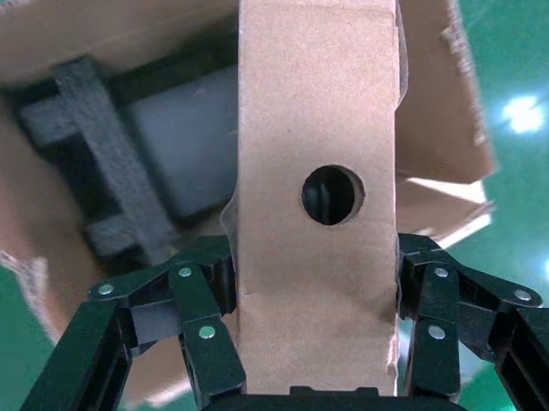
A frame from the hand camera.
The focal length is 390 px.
Find the depth of the spot at (523, 77).
Options: 302 mm | 570 mm
570 mm
How much distance separates the camera from the spot at (520, 129)?
Options: 3191 mm | 1028 mm | 584 mm | 1812 mm
584 mm
What's the range from the camera to the spot at (546, 54)?
Options: 1451 mm | 909 mm | 357 mm | 570 mm
570 mm
How far is the spot at (523, 77) from the spot at (544, 283)?
Options: 227 mm | 149 mm | 346 mm
346 mm
Measure how far the spot at (546, 54) and the spot at (520, 129) are from each other.
Options: 541 mm | 1165 mm | 251 mm | 117 mm
117 mm
Estimate the camera's range to the spot at (513, 211).
Options: 1262 mm | 608 mm
608 mm
